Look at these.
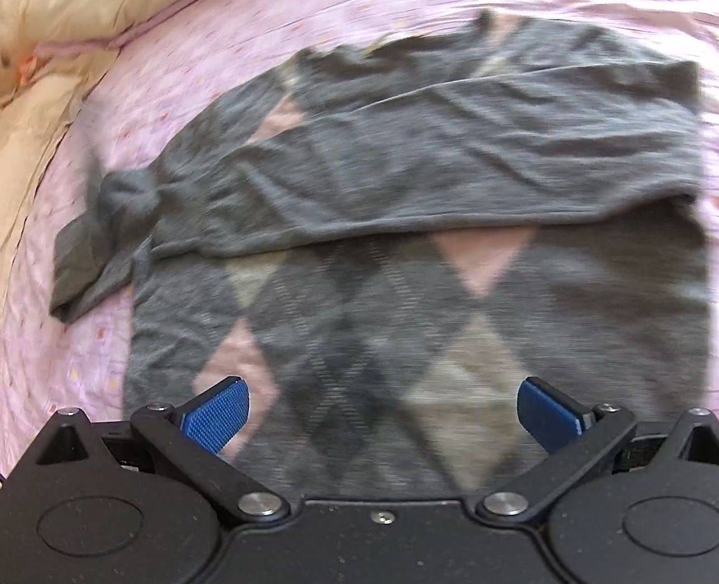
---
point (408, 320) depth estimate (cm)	22.6
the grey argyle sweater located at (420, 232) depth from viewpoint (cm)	23.9
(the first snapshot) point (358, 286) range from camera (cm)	24.4
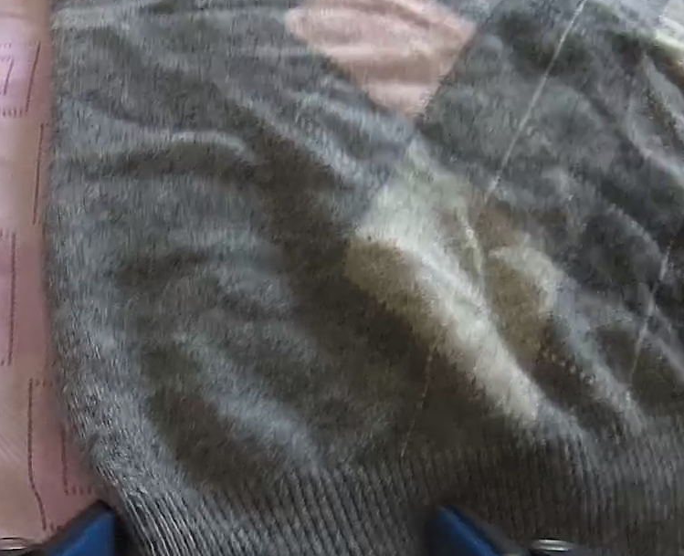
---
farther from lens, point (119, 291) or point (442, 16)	point (442, 16)
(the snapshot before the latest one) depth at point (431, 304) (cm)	22.4
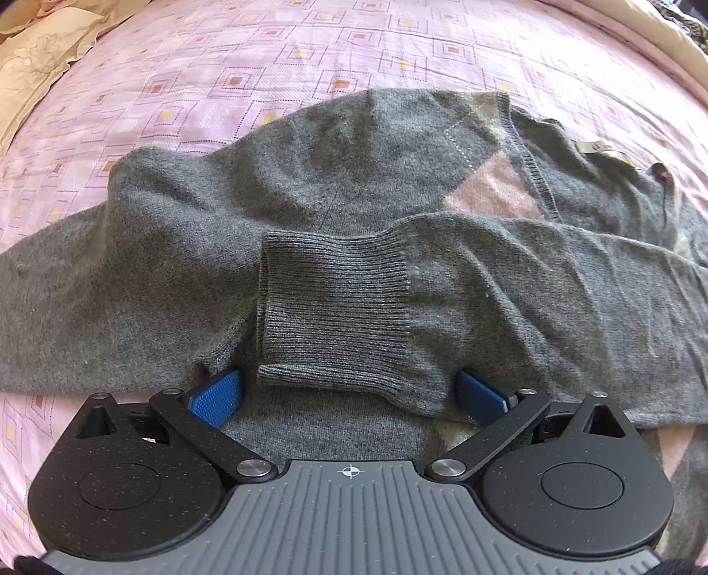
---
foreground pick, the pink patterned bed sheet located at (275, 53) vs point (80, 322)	point (80, 322)
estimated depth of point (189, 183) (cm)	15.6
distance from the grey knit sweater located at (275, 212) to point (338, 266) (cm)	4.8
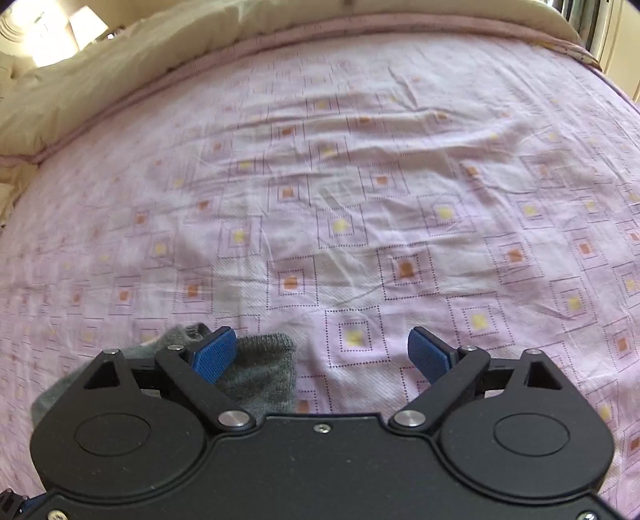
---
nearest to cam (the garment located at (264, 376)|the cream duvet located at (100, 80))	garment
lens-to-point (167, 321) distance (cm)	21.0
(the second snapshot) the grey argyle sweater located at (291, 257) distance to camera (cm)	17.8
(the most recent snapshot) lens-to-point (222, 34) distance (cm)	43.1
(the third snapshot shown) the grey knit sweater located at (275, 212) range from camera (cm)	15.9
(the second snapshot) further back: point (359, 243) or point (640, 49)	point (640, 49)
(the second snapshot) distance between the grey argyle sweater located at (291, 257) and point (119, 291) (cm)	4.6
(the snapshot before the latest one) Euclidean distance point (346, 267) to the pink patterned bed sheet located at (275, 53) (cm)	21.1
